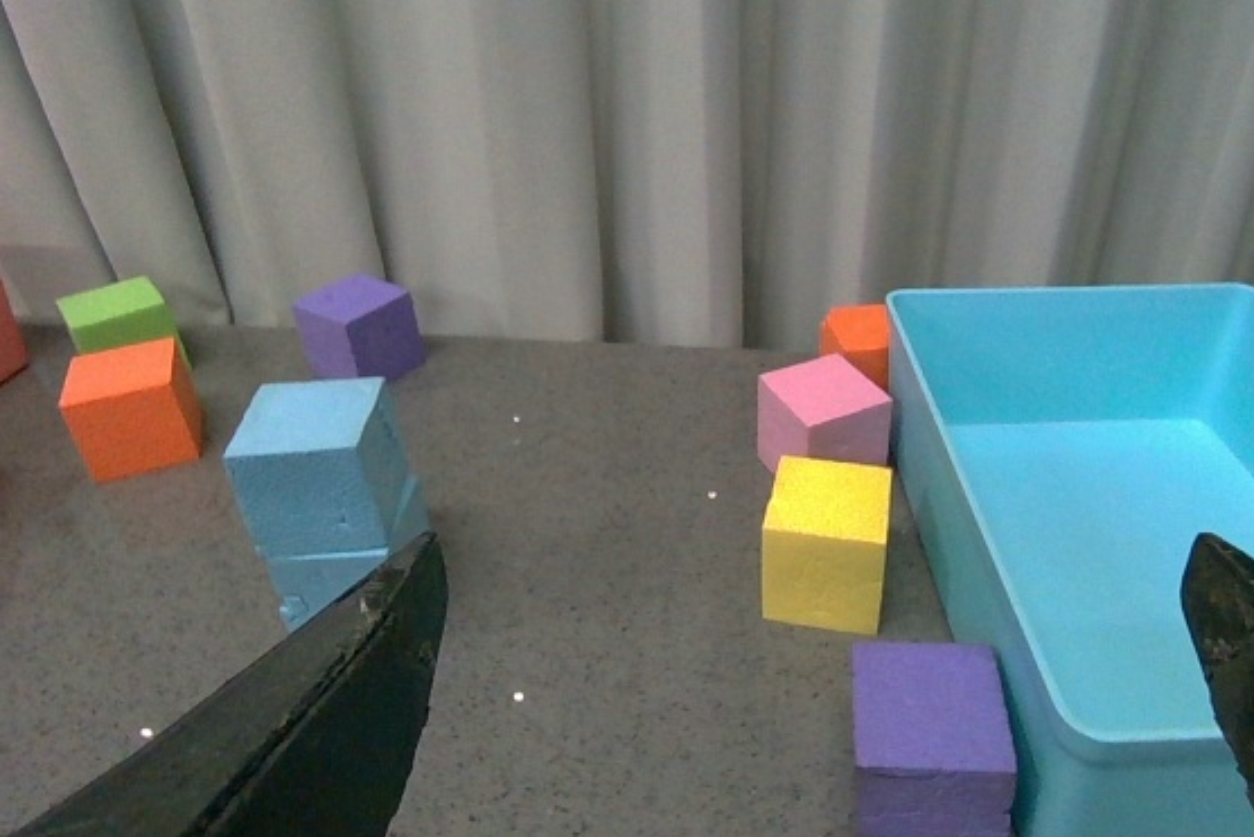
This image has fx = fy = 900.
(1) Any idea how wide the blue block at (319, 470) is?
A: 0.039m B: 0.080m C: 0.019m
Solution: B
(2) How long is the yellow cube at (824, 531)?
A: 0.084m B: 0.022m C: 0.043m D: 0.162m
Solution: A
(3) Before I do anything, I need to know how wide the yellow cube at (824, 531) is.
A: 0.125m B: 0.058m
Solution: B
